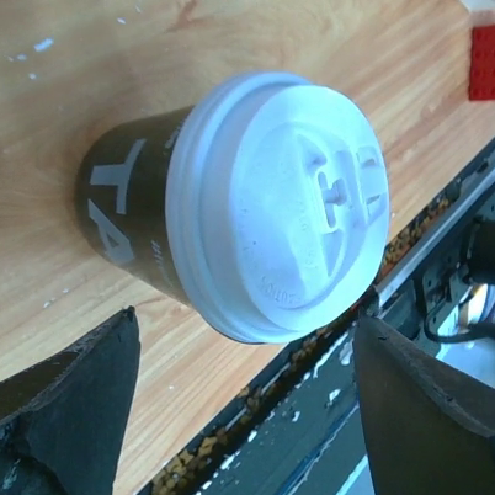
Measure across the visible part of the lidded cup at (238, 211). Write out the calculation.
True size: about 8.0 cm
Endpoints: (195, 104), (291, 340)
Apparent size = sqrt((291 - 195)^2 + (340 - 104)^2) = 255 px
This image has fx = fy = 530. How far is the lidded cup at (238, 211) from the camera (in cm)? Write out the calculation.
Distance from the camera = focal length * true size / apparent size = 530 * 8.0 / 255 = 16.6 cm
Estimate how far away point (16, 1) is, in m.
0.197
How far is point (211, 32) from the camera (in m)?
0.264
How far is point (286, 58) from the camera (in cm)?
30.5
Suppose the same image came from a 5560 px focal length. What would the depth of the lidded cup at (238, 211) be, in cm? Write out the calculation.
Distance from the camera = focal length * true size / apparent size = 5560 * 8.0 / 255 = 174.4 cm
